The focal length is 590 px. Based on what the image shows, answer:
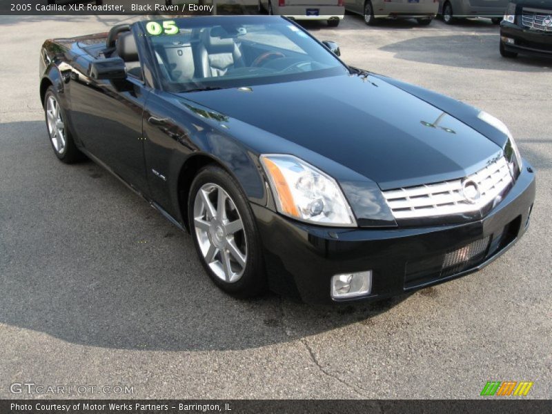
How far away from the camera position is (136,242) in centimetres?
389

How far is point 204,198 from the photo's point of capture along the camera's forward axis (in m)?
3.19

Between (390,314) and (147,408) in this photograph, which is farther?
(390,314)

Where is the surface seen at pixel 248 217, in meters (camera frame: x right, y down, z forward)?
(-0.13, 0.05, 2.82)

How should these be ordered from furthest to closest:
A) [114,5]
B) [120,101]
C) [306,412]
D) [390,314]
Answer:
[114,5] → [120,101] → [390,314] → [306,412]

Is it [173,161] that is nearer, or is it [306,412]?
[306,412]

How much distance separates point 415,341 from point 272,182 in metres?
1.03

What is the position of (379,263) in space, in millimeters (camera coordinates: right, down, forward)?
(461, 250, 2631)

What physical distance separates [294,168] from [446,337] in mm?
1101

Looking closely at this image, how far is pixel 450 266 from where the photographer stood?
9.23 feet

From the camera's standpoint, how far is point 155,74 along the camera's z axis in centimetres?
370

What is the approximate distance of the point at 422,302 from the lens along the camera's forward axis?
3.16 m

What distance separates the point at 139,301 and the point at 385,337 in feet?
4.29

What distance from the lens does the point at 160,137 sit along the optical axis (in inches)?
135

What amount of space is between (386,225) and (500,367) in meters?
0.82

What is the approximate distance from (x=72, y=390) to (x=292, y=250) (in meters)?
1.12

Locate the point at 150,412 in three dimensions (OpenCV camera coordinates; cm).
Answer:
(-51, 84, 242)

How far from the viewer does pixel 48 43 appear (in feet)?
18.1

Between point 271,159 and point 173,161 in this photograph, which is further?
point 173,161

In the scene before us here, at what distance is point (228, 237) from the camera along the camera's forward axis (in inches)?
122

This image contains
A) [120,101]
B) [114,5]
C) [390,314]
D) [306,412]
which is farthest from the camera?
[114,5]

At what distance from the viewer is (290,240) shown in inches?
104

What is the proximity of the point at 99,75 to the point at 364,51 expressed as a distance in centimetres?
910
